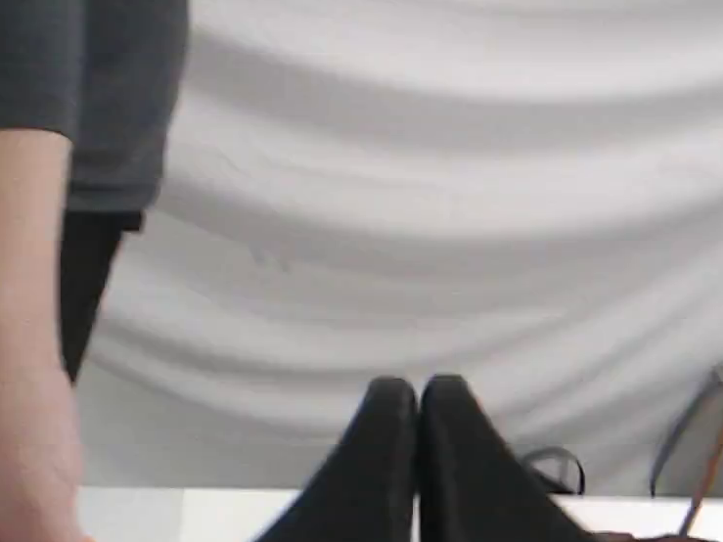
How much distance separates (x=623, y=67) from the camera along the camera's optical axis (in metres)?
1.017

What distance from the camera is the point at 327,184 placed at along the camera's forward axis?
109.8 cm

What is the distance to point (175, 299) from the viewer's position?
1.211 metres

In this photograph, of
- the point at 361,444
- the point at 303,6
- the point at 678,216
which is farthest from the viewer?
the point at 678,216

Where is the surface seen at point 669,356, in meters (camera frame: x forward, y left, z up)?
(1.327, -0.468, -0.130)

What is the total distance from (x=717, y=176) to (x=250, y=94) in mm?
631

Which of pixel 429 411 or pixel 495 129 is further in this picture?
pixel 495 129

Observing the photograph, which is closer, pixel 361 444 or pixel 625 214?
pixel 361 444

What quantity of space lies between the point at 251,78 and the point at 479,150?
0.986 feet

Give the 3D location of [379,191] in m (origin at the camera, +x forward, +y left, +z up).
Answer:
(1.116, -0.022, 0.101)

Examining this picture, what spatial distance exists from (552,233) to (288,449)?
1.703ft

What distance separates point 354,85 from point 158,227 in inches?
14.24

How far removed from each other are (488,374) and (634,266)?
266 millimetres

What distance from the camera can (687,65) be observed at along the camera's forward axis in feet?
3.396

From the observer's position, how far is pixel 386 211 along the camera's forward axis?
112.8 cm

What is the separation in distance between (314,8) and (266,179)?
0.234 m

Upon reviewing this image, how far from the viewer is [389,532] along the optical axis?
0.078 metres

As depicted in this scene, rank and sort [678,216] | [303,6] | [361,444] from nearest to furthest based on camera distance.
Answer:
[361,444] < [303,6] < [678,216]

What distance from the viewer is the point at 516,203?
3.800 feet

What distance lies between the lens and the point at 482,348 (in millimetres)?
1302

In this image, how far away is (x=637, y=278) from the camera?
1.279 meters

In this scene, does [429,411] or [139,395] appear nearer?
[429,411]

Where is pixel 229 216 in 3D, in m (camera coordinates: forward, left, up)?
(1.106, 0.164, 0.068)
